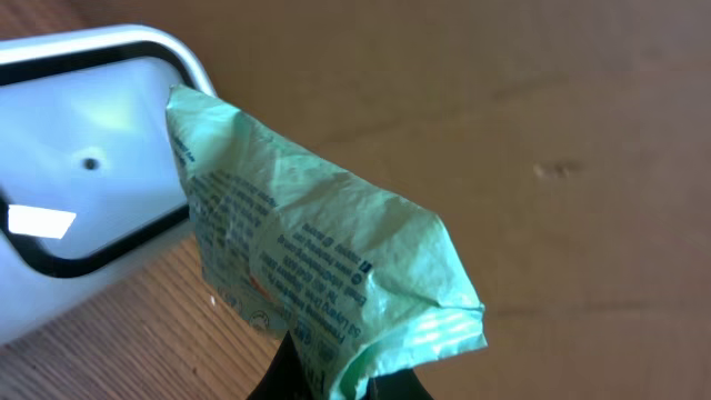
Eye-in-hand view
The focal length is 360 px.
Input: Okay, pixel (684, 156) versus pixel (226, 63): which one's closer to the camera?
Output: pixel (684, 156)
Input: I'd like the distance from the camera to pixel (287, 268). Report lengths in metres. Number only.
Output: 0.074
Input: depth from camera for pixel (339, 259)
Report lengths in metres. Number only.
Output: 0.071
